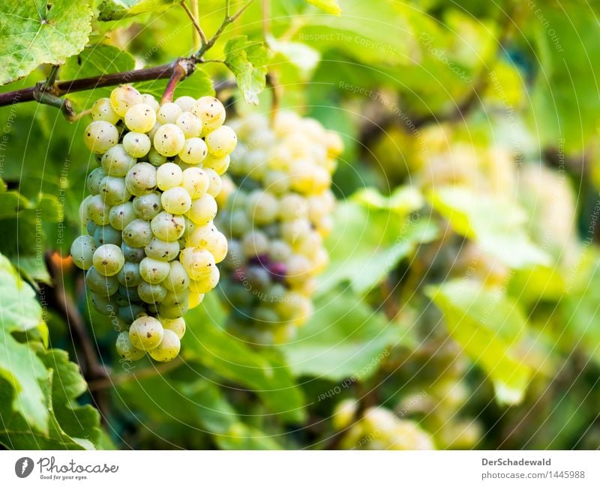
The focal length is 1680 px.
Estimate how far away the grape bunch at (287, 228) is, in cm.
105.3
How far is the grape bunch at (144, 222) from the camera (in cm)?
80.4
